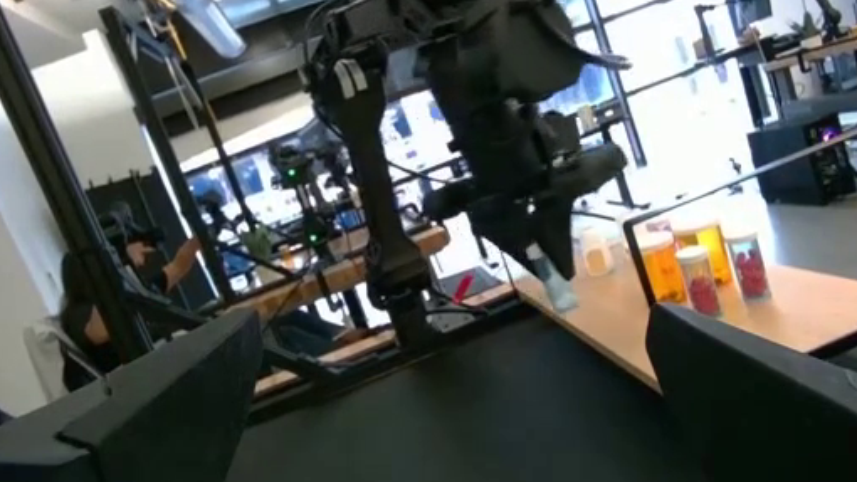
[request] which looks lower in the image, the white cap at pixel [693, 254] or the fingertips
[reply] the fingertips
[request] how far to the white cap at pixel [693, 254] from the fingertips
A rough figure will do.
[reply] 44 cm
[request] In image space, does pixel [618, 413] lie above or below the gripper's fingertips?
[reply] below
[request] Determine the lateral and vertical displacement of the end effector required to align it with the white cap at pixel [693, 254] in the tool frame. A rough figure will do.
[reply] 24 cm right and 12 cm down
